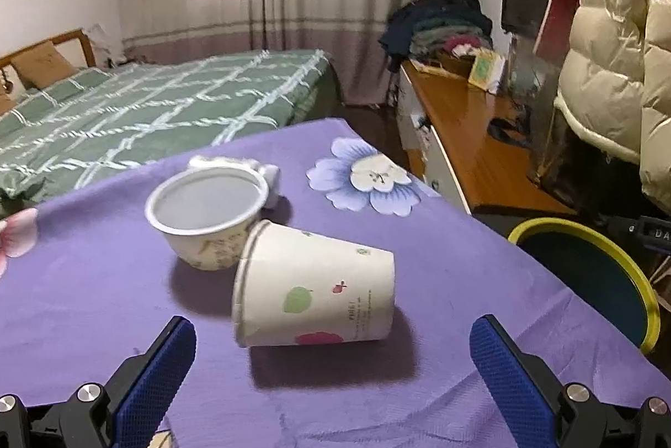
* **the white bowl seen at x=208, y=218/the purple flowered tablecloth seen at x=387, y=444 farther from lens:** The white bowl.
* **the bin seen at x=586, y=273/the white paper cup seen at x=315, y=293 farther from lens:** The bin.
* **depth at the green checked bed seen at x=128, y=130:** 1013 millimeters.
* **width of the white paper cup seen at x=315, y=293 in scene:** 88 millimeters.
